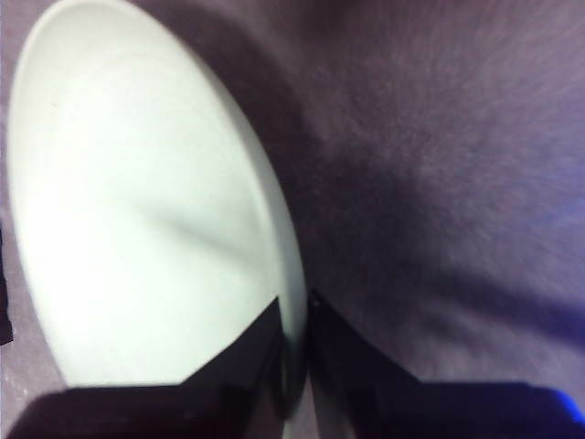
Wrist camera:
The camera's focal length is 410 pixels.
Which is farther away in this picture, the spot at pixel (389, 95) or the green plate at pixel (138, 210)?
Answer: The green plate at pixel (138, 210)
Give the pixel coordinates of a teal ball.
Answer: Not in view
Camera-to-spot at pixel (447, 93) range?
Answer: 12.1 cm
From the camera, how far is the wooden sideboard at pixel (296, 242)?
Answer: Wooden sideboard not found
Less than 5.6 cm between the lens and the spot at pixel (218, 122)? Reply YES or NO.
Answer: NO
